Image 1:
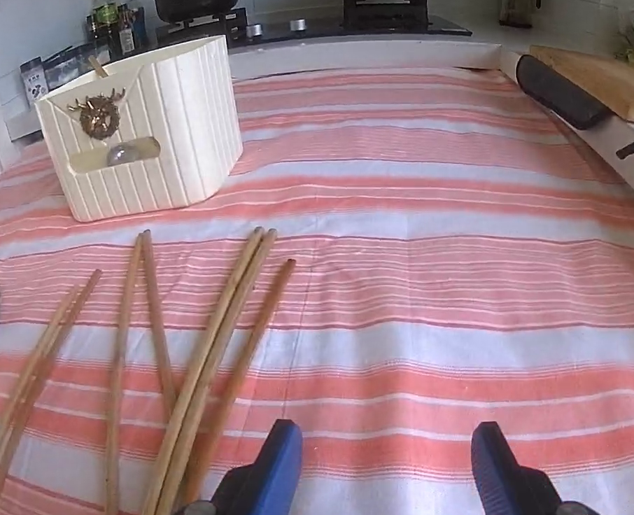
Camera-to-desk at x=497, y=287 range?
8.8 inches.

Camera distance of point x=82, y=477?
6.3 inches.

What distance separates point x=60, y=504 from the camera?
5.8 inches.

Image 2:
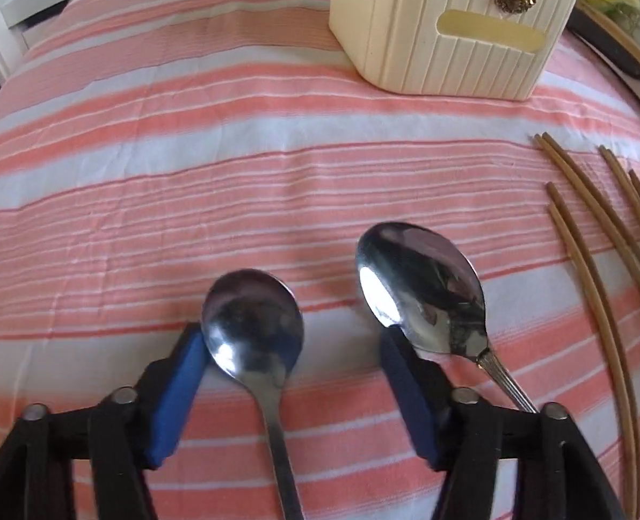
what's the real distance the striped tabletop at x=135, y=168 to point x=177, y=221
1.8 inches.

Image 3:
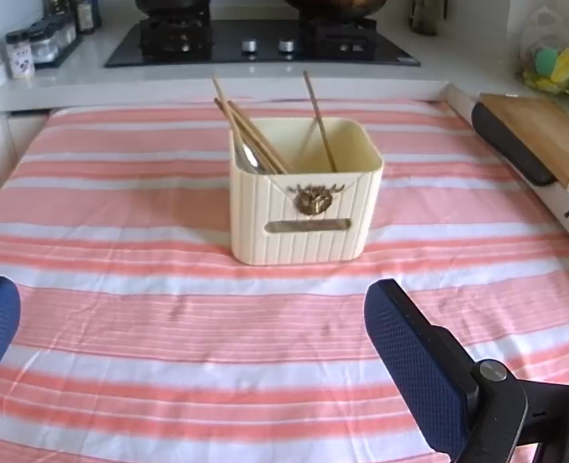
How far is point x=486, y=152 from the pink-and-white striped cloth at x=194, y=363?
25.4 inches.

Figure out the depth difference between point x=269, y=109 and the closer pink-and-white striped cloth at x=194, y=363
16.3 inches.

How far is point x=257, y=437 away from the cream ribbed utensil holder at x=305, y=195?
9.2 inches.

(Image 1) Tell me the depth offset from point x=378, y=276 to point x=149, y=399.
-1.9 inches.

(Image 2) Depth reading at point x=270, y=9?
9.3 inches.

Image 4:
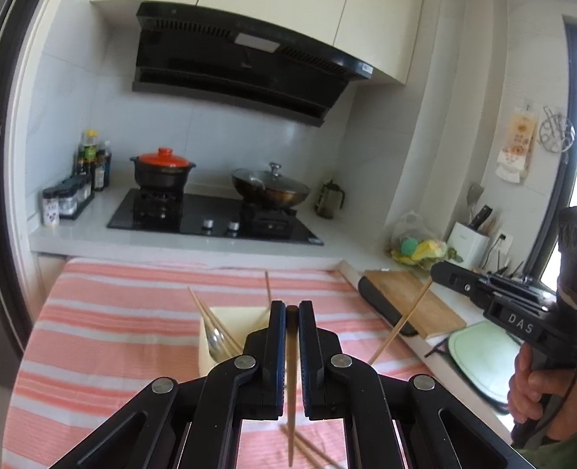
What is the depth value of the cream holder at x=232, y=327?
17.0 inches.

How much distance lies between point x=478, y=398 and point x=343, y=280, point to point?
22.8 inches.

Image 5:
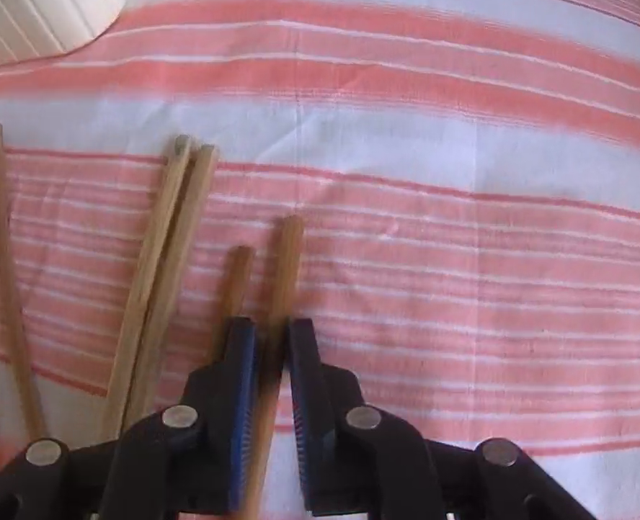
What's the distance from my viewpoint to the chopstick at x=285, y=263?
5.2 inches.

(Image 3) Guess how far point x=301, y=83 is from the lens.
31.5 inches.

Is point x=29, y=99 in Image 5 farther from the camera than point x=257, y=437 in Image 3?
No.

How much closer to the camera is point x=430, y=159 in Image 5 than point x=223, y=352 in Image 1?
2.8 inches.

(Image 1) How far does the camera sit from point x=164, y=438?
6.6 inches.

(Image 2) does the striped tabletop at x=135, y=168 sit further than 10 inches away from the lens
No.

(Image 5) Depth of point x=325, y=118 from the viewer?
5.7 inches.

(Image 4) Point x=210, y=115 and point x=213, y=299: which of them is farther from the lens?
Point x=210, y=115.

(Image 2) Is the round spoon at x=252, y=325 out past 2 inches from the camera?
Yes.

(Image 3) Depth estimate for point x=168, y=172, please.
23.4 inches.

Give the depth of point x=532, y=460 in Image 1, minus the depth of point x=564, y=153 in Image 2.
-1.5 inches.

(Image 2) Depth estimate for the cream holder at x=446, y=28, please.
5.9 inches.

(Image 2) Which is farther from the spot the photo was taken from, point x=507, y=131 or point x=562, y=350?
Point x=507, y=131.

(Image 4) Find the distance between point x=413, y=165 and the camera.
38.7 inches.

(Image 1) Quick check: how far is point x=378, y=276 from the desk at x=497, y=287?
2.7 inches.

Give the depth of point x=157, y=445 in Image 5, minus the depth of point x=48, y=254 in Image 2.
-2.2 inches.

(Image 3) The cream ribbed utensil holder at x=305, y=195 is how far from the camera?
16.4 inches.

